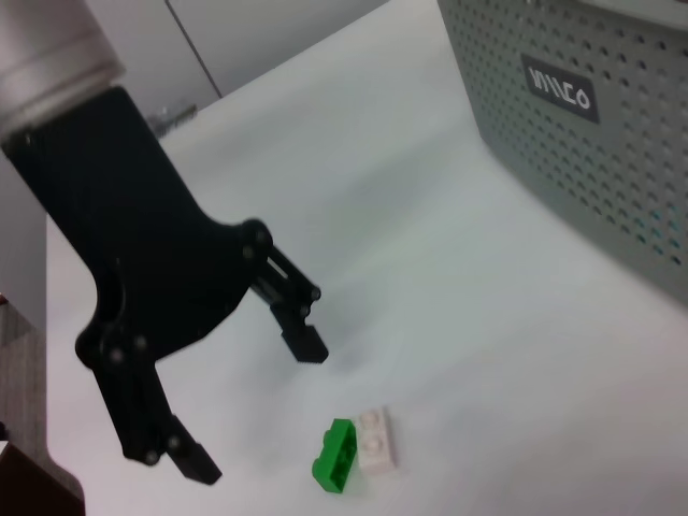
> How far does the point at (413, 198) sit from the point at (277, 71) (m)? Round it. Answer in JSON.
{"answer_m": 0.35}
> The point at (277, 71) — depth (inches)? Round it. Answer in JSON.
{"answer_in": 29}
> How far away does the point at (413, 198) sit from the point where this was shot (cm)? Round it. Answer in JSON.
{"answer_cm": 46}
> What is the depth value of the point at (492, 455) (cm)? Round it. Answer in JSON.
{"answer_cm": 30}
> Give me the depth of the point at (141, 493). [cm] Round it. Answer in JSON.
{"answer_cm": 36}
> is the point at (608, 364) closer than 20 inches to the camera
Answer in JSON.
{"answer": true}
